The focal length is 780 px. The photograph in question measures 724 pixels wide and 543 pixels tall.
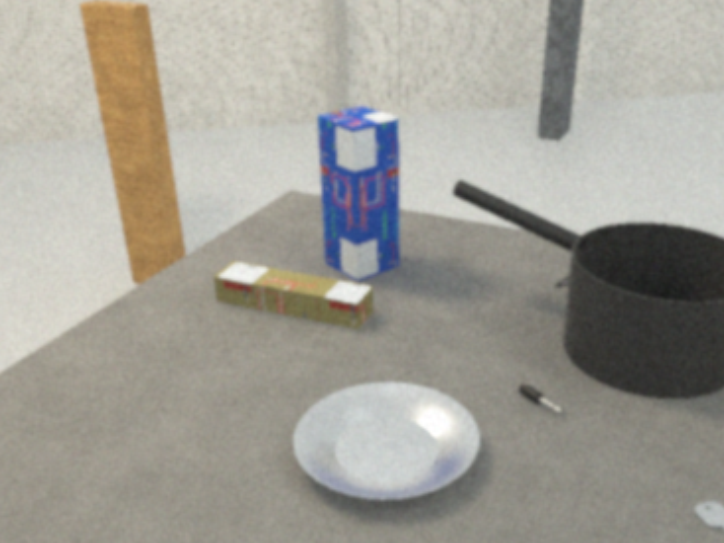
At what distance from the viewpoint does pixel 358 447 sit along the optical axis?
726 millimetres

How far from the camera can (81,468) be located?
718 millimetres

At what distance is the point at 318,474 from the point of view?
0.67 metres

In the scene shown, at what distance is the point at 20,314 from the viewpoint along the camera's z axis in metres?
2.33

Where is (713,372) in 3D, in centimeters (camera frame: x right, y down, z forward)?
(36.0, 10.3, 77.5)

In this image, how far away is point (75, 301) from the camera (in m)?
2.40

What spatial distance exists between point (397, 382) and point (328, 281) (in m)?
0.19

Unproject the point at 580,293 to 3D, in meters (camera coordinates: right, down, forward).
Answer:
(0.230, 0.023, 0.809)

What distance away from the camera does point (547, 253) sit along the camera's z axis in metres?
1.10

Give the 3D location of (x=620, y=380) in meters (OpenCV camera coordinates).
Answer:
(0.269, 0.113, 0.795)

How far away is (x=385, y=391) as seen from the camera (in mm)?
785

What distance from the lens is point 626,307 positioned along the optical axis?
2.488 ft

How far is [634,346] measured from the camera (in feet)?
2.53

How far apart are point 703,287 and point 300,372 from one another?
0.48 metres
